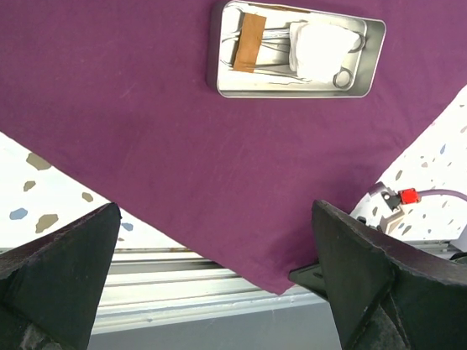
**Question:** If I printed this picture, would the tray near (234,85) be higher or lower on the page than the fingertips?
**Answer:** In the picture, the tray near (234,85) appears higher than the fingertips.

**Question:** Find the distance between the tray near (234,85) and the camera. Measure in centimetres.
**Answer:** Depth: 34.4 centimetres.

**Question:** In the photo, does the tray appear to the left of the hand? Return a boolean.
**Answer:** False

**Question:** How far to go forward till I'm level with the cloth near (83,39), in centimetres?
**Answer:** About 16.8 centimetres.

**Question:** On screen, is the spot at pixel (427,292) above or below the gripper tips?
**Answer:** In the photo, the spot at pixel (427,292) is below the gripper tips.

